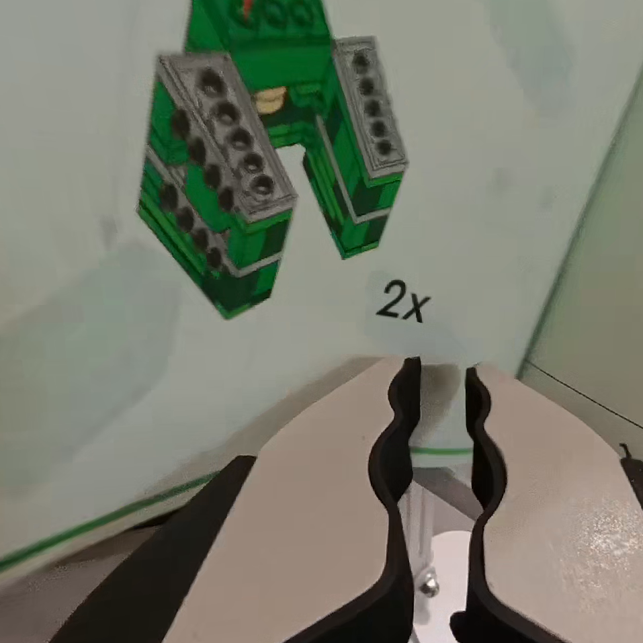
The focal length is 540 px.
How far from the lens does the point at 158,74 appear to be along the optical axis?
84mm

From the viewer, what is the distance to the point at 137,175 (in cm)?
8.7

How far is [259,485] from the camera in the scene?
0.089 meters

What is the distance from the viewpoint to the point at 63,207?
0.276ft

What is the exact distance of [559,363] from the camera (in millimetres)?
149

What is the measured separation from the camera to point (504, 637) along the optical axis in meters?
0.060

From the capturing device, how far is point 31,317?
3.41 inches

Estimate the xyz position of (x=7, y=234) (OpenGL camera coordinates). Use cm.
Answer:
(-3.7, 0.9, -8.2)

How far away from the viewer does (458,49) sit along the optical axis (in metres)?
0.110

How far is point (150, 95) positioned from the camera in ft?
0.277
